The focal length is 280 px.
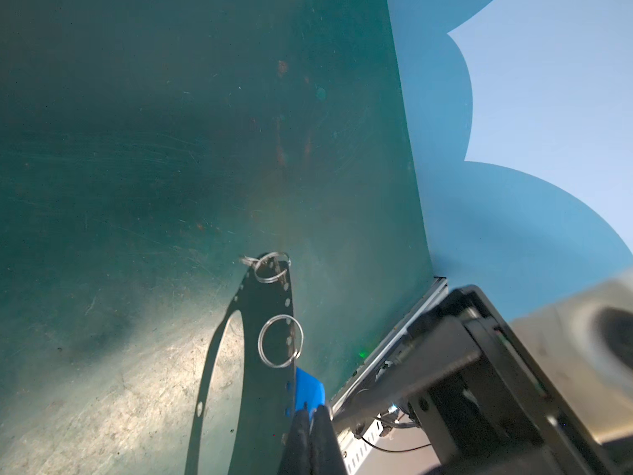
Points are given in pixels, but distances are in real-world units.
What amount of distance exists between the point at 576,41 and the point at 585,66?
1.35 inches

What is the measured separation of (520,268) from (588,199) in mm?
153

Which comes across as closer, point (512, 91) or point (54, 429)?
point (54, 429)

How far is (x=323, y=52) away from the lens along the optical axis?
41.5 cm

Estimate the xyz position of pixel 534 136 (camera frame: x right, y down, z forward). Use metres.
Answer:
(0.363, -0.154, 0.490)

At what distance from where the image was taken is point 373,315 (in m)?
0.478

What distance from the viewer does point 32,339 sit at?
19.2 centimetres

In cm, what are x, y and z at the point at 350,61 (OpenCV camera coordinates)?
(5.2, -25.2, 45.7)

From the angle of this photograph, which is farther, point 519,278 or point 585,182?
point 519,278

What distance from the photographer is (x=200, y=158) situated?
0.937 ft

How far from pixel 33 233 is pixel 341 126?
14.61 inches

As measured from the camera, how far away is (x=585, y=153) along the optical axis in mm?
459

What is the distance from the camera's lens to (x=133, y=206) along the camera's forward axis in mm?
242

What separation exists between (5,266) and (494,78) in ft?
2.158

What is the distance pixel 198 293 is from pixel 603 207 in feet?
2.021

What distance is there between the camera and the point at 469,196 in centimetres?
57.5

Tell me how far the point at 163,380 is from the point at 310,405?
0.637 ft

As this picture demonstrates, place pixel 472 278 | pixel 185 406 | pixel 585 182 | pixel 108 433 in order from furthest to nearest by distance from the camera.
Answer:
1. pixel 472 278
2. pixel 585 182
3. pixel 185 406
4. pixel 108 433

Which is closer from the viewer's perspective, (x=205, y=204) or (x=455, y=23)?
(x=205, y=204)

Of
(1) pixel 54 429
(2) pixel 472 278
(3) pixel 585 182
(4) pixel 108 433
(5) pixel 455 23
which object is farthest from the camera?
(2) pixel 472 278

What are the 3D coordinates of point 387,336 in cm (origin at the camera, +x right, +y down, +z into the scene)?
(13.1, 17.2, 50.6)

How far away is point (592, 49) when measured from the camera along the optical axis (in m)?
0.425

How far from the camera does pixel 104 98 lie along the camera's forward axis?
23.4 centimetres
